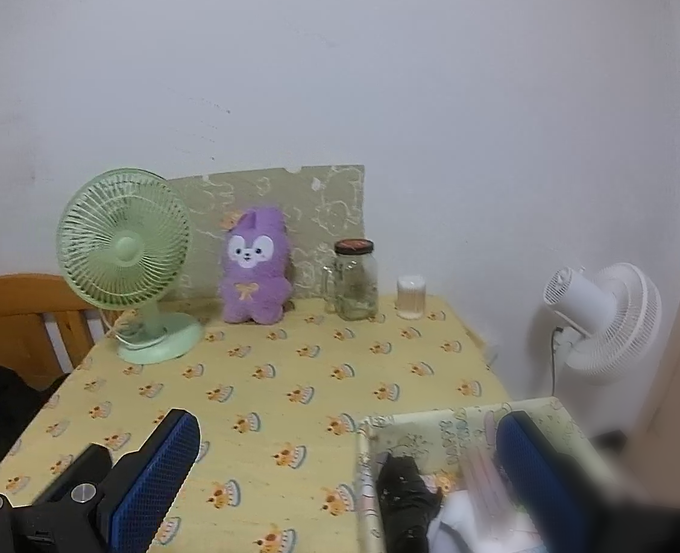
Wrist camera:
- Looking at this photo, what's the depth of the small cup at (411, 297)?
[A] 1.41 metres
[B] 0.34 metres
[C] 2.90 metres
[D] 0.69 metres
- D
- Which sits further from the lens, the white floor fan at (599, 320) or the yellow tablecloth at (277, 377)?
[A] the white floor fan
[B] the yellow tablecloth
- A
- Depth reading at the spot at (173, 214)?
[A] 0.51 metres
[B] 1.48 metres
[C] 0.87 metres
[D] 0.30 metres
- A
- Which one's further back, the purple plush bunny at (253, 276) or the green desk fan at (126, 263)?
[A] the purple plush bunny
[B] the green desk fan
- A
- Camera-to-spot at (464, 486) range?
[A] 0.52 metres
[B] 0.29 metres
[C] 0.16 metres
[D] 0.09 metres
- B
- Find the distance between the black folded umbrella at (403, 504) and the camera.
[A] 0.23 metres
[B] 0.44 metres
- A
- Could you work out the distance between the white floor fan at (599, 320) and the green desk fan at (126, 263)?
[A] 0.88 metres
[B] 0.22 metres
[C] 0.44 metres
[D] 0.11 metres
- A
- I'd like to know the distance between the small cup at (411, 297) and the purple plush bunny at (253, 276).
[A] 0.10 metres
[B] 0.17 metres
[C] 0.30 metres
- C
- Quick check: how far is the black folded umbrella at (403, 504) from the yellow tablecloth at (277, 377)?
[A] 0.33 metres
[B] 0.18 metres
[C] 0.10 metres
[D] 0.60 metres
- A
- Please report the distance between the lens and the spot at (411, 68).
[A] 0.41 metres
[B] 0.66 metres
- B
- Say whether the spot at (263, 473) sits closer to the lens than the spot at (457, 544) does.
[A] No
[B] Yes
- A
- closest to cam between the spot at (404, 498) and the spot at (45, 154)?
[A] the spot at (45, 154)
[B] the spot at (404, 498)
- B
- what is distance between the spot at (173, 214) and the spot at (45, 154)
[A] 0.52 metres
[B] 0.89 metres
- A
